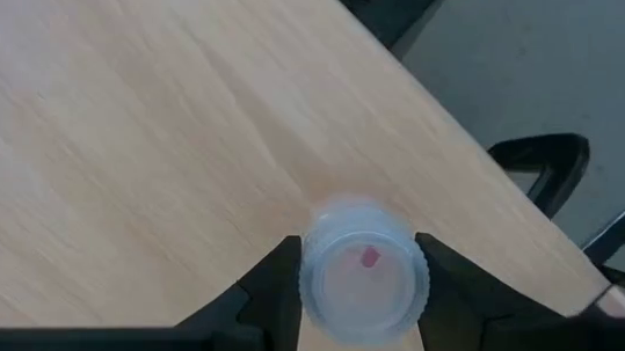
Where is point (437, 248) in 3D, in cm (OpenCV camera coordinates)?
(3.2, 1.9, 9.6)

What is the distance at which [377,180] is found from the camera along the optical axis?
15.2cm

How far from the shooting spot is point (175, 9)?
0.505ft

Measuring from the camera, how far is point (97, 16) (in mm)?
155

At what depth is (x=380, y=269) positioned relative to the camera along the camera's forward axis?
85 mm

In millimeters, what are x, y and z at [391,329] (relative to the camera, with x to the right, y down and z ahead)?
(18, 35, 85)

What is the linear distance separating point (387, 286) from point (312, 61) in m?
0.099

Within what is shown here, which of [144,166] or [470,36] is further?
[470,36]

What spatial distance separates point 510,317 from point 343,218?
4.1 centimetres

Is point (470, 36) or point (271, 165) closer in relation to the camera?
point (271, 165)

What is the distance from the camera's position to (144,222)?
15.6cm

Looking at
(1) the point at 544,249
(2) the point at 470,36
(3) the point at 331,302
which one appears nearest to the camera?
(3) the point at 331,302

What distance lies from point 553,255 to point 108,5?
208 millimetres

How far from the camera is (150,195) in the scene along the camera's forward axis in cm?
15.6

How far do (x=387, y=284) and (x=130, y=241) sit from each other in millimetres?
117

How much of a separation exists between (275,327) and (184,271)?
0.091 m

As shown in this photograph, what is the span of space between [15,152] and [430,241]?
0.169 metres

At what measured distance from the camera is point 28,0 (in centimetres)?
15.6

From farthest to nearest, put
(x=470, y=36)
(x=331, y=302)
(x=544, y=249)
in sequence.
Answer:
(x=470, y=36) > (x=544, y=249) > (x=331, y=302)

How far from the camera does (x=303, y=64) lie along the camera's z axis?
0.500 feet

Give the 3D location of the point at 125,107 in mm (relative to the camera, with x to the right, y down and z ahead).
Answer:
(-77, -28, 155)

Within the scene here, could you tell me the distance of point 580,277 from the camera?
0.150 m

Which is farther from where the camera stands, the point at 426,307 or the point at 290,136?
the point at 290,136
